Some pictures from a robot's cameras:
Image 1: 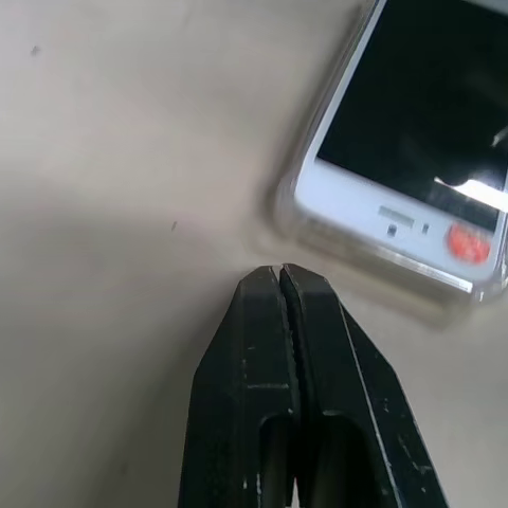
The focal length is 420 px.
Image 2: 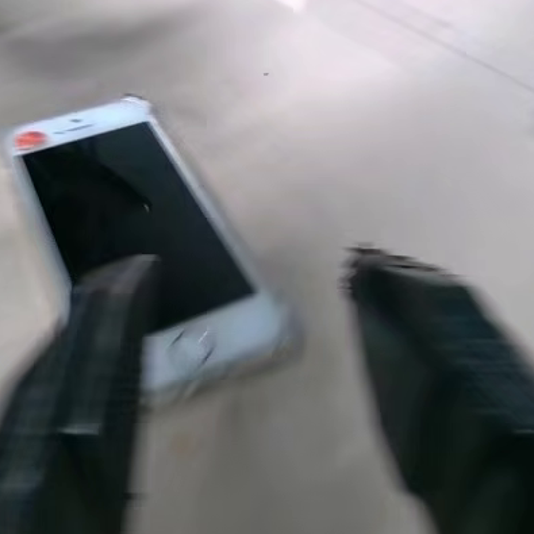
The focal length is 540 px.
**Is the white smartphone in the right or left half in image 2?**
Left

